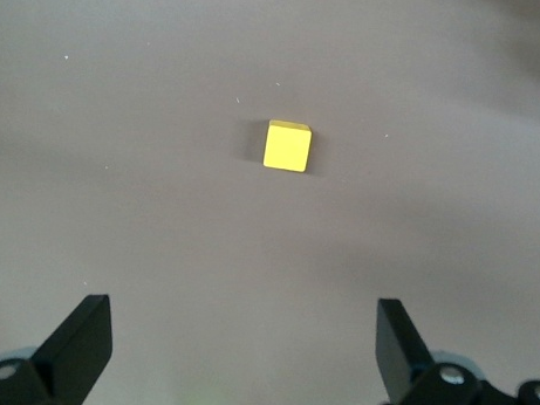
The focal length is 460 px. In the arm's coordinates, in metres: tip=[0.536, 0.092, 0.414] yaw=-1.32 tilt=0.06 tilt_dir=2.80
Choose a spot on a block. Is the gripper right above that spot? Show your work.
Block: pixel (287, 146)
Going straight down, the gripper lands at: (276, 144)
Gap right in the picture ≈ 0.013 m
Gap up in the picture ≈ -0.003 m
Picture right, in the arm's axes = (cos(yaw), sin(yaw)) = (cos(-1.32), sin(-1.32)) = (0.248, -0.969)
Picture up, in the arm's axes = (-sin(yaw), cos(yaw)) = (0.969, 0.248)
Move = gap right × picture right + gap up × picture up = 0.013 × (0.248, -0.969) + (-0.003) × (0.969, 0.248) = (0.000, -0.013) m
Goal = tip + move = (0.536, 0.092) + (0.000, -0.013) = (0.536, 0.079) m
Length of the move = √(0.000² + (-0.013)²) = 0.013 m
Lined up (within 0.02 m)? 0.013 < 0.02, so yes
